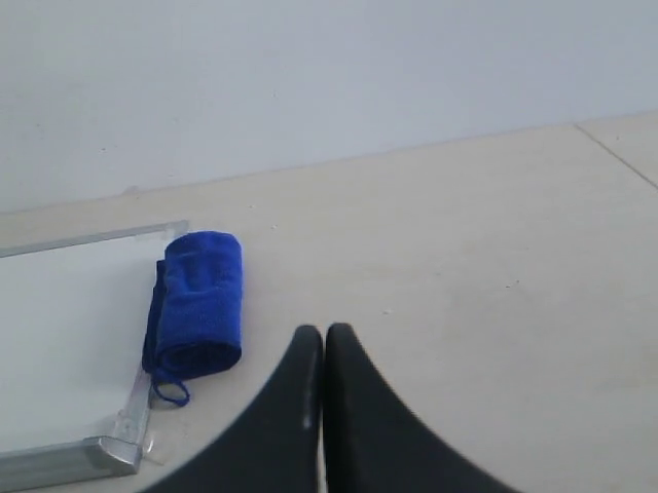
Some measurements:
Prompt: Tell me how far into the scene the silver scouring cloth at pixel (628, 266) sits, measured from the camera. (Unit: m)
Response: The camera can't see the silver scouring cloth from here.

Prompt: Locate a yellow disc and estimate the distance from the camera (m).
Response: I can't find the yellow disc in this picture.

Prompt: Let me know the depth of the point at (654, 363). (Unit: m)
Response: 0.350 m

Prompt: What's the range from the camera to the point at (394, 206)? (Unit: m)
Response: 0.569 m

Prompt: Point to the tabletop.
Response: (618, 157)

Prompt: Locate the blue cloth and estimate the distance from the camera (m).
Response: (198, 299), 0.413 m

